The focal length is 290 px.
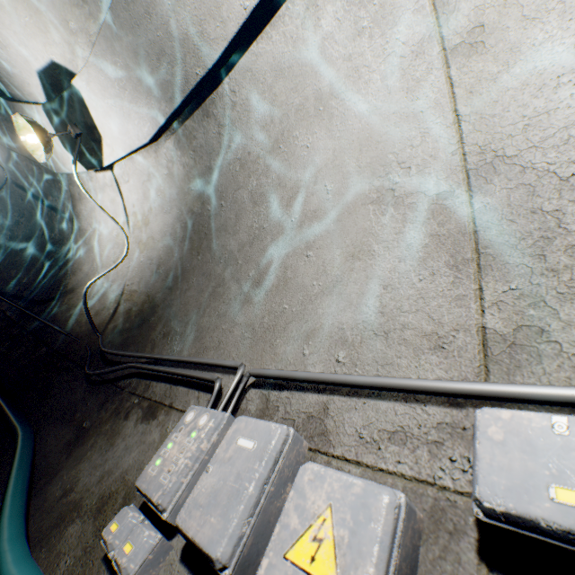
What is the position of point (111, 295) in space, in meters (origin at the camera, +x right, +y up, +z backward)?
(-2.17, -0.09, -3.56)

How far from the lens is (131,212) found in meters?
3.55

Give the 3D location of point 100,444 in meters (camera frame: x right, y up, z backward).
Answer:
(-1.24, -1.04, -1.91)

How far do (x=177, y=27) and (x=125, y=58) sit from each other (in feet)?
2.35

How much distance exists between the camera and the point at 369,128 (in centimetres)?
146

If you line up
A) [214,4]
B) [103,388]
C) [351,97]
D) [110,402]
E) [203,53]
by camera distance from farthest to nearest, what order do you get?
[103,388], [110,402], [203,53], [214,4], [351,97]

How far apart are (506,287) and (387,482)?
25.7 inches

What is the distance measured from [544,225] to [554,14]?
0.75m

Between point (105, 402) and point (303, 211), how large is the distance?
7.23 feet

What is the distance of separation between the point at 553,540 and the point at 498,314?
1.74ft

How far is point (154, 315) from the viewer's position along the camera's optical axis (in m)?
2.82

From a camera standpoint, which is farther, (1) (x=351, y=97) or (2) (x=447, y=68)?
(1) (x=351, y=97)

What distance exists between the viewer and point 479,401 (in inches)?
29.7

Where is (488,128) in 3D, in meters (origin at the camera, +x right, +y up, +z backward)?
(0.75, 0.59, -1.07)

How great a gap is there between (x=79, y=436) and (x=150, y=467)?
1402mm

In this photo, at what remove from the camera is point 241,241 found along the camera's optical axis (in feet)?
7.13

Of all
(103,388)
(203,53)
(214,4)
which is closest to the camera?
(214,4)

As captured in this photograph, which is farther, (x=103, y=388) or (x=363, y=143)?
(x=103, y=388)

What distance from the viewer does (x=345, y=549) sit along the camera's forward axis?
23.2 inches

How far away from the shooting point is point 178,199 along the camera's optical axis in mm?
2934

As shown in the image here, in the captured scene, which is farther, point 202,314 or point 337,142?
point 202,314

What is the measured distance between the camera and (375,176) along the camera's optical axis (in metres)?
1.40

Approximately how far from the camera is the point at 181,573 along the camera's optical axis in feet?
3.02
